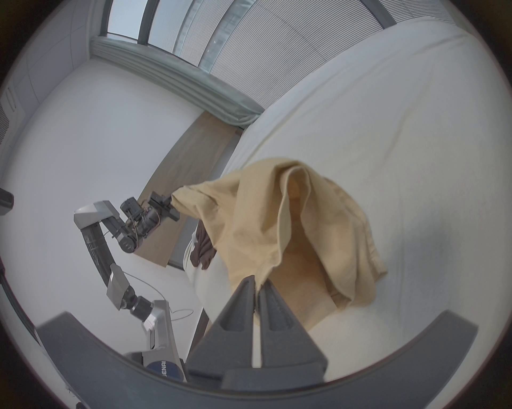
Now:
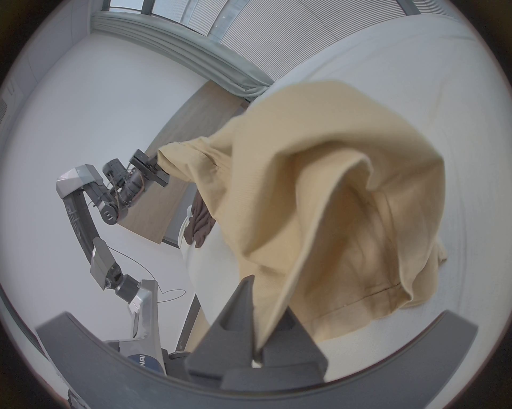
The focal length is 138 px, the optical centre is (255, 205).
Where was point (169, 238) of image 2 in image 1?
[174, 261]
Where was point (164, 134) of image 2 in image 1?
[166, 165]
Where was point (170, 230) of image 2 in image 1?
[174, 254]
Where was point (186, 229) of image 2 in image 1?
[192, 253]
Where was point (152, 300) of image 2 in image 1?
[166, 317]
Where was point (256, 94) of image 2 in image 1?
[249, 122]
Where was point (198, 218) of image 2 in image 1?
[202, 244]
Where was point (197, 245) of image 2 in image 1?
[203, 267]
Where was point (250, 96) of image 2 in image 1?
[243, 124]
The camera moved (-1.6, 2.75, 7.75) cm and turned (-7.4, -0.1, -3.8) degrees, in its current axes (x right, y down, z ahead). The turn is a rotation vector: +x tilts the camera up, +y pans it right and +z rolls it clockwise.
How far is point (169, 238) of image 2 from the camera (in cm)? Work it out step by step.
Match in image 1: (174, 261)
Lens distortion: too large to triangulate
Depth by eye ≈ 85.5 cm
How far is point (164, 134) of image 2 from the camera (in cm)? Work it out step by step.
Match in image 1: (166, 165)
Lens distortion: too large to triangulate
Depth by eye ≈ 82.7 cm
